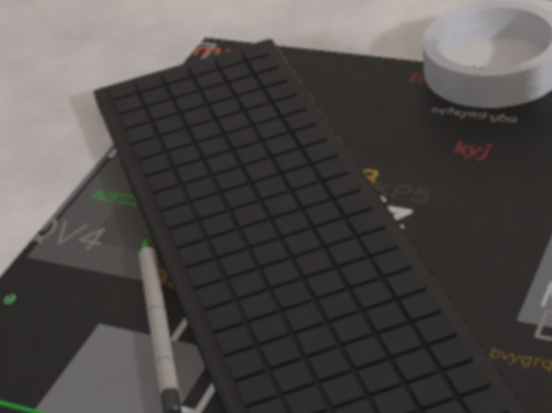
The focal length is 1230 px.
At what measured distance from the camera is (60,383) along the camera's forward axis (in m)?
0.642

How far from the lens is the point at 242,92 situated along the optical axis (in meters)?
0.808

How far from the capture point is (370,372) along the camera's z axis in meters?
0.593

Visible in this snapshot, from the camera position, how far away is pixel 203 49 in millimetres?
893

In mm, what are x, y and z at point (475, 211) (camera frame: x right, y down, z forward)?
(114, 3, 705)

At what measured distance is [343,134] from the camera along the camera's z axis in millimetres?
784

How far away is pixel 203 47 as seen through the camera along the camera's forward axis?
0.895 meters

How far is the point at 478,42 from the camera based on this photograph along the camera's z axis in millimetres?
848

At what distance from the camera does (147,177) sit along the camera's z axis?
748mm

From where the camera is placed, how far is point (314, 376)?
60.0 centimetres
